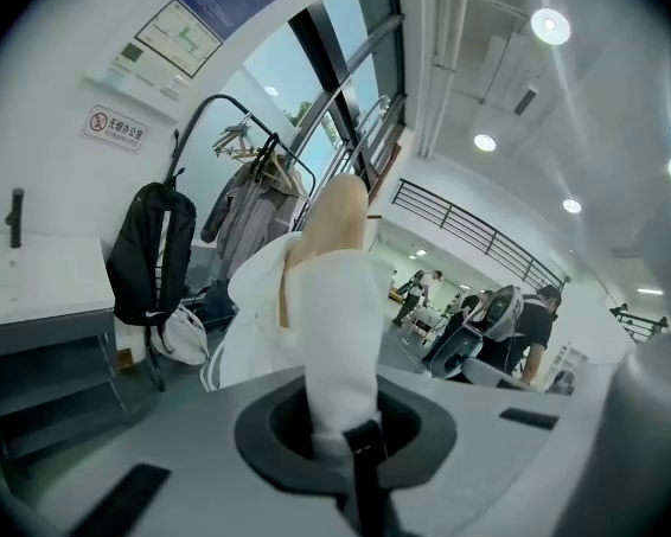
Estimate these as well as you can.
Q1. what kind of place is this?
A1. it's a bright indoor workspace with white walls, ceiling lights and big windows.

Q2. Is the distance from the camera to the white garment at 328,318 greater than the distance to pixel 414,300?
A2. no

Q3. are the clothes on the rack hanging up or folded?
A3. hanging up

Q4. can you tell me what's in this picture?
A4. a gripper is up against some white fabric with a tan, rounded piece behind it, with a clothes rack and bags to the left and a few people working in the background.

